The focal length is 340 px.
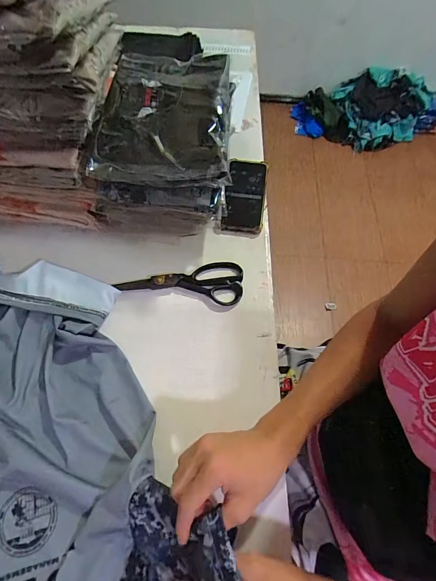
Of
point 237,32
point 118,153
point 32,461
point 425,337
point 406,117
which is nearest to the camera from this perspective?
point 425,337

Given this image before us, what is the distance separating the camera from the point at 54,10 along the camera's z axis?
1.191ft

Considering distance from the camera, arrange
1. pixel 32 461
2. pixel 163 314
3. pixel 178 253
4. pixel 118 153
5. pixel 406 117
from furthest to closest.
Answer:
pixel 406 117 > pixel 178 253 > pixel 163 314 > pixel 118 153 > pixel 32 461

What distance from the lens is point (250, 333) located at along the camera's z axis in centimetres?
50.9

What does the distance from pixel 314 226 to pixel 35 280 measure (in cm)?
146.7

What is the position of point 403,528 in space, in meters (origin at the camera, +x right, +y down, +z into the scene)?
(0.226, 0.290, 0.408)

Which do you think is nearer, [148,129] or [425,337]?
[425,337]

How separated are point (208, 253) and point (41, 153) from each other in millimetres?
276

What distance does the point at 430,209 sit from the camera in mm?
1866

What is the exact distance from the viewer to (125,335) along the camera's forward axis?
0.496 meters

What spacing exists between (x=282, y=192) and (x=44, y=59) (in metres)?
1.468

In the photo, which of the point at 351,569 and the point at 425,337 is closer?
the point at 425,337

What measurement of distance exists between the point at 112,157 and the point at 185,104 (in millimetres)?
124

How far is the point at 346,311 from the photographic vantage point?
1.508 m

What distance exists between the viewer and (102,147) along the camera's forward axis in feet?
1.488

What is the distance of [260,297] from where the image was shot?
0.534m

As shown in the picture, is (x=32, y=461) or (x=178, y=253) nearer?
(x=32, y=461)

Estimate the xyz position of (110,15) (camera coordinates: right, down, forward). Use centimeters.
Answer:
(-15.9, -40.8, 49.7)

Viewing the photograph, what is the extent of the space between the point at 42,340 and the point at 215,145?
36.1cm

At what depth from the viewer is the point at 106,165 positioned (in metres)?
0.447

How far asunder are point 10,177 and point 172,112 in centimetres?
25.6

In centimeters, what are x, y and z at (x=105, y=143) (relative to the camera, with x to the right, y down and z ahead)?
(-15.3, -19.9, 45.4)

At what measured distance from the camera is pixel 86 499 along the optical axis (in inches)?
15.72
